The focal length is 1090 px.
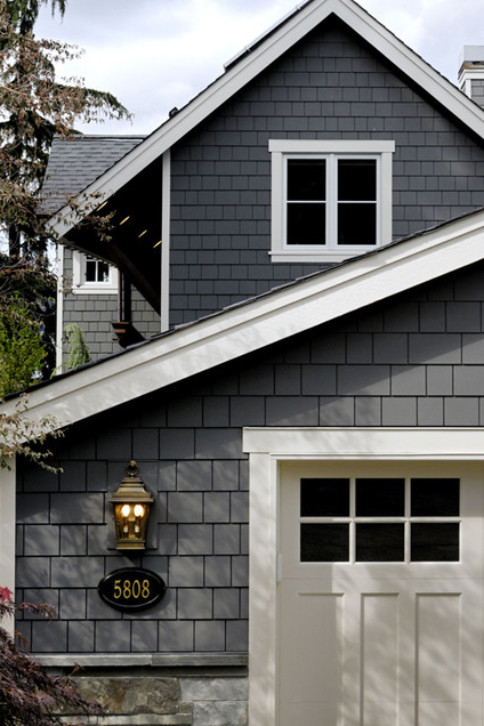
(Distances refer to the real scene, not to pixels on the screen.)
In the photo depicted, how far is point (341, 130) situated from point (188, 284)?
6.71 ft

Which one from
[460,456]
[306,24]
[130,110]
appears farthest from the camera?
[130,110]

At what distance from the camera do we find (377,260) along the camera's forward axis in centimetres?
606

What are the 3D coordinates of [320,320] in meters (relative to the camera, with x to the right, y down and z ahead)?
(0.43, -0.24, 6.08)

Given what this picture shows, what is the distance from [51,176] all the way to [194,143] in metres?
2.11

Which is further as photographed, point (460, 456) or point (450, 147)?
point (450, 147)

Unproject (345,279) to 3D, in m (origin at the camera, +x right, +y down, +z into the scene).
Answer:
(0.57, -0.46, 6.07)

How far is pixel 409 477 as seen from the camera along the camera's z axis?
6360mm

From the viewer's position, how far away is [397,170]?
10335 millimetres

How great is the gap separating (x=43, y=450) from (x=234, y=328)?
4.22 ft

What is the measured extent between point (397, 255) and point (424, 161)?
4.57m

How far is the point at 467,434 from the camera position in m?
6.15

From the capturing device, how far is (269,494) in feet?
20.3

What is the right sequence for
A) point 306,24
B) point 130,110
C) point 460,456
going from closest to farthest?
point 460,456
point 306,24
point 130,110

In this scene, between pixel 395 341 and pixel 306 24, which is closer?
pixel 395 341

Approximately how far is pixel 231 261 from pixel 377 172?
1.62 metres

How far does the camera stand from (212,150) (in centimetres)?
1033

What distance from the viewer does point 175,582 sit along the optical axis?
617 cm

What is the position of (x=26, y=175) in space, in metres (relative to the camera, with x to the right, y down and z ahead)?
(-1.75, -1.52, 9.06)

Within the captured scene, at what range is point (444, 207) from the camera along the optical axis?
33.9 ft

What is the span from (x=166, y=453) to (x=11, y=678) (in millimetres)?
2317

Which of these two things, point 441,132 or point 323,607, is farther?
point 441,132

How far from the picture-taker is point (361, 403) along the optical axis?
6.21 meters
